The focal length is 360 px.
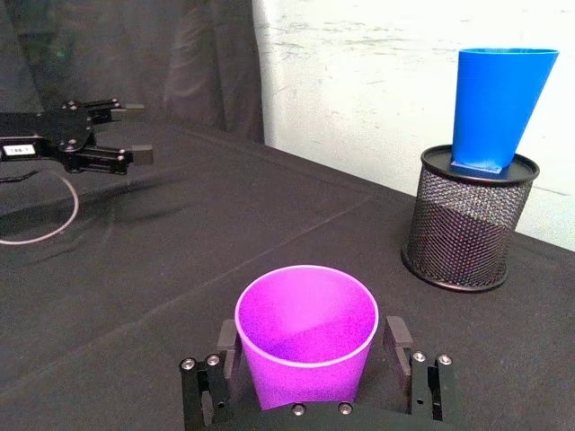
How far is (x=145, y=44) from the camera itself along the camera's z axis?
752 millimetres

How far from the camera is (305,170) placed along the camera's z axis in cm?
53.5

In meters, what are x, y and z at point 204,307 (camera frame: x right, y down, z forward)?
(-0.064, 0.072, 0.276)

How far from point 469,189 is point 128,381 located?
0.854 ft

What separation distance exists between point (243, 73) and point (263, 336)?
0.844 m

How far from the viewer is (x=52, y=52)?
0.670 metres

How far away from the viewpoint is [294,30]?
874 millimetres

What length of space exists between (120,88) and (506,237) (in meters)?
0.783

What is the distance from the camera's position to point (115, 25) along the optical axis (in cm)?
71.1

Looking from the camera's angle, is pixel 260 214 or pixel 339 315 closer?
pixel 339 315

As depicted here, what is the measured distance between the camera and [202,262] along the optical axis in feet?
1.083

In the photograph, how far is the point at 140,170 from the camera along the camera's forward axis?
1.801ft

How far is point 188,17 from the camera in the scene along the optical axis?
771 millimetres

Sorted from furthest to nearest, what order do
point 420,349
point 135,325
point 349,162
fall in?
1. point 349,162
2. point 135,325
3. point 420,349

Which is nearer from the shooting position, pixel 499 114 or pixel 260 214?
pixel 499 114

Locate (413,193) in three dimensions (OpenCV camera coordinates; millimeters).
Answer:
(273, -49, 759)

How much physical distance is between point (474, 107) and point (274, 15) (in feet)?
2.644
